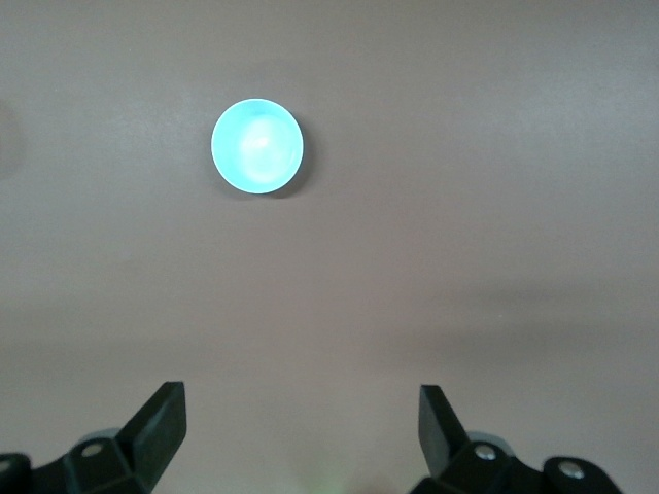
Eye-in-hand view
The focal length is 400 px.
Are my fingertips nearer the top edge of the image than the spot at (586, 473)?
yes
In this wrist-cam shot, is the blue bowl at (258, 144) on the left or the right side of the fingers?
left
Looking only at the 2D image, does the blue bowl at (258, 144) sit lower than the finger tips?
no
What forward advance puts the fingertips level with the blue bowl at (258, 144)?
about 40.5 cm
